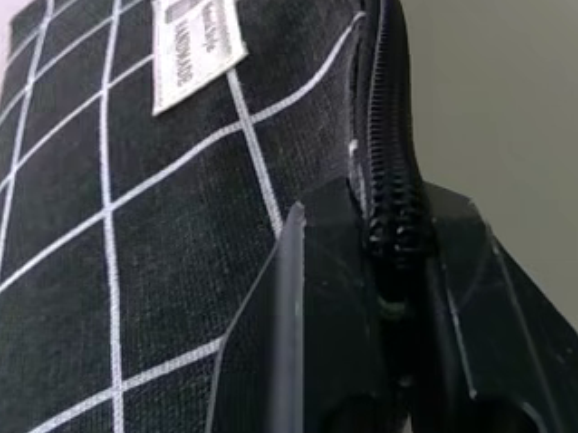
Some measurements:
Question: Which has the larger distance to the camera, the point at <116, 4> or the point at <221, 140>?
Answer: the point at <116, 4>

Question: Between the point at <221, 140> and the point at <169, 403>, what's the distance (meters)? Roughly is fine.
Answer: 0.05 m

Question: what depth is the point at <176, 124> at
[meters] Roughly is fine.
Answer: 0.15 m

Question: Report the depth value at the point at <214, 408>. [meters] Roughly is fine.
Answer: 0.07 m

